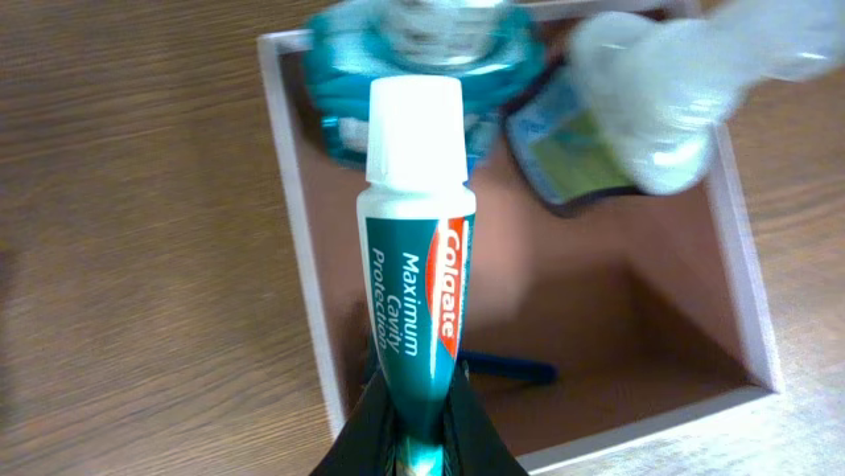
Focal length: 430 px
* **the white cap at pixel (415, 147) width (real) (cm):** 1.7
